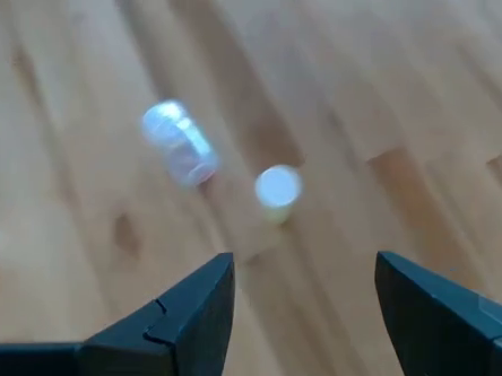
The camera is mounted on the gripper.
Prompt: Is it true that advancing the gripper 0.08 m would make its fingertips overshoot the small white-capped pink medicine bottle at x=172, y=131?
Response: No.

Prompt: Horizontally speaking, would a leftward step take the gripper toward the small white-capped pink medicine bottle?
Response: Yes.

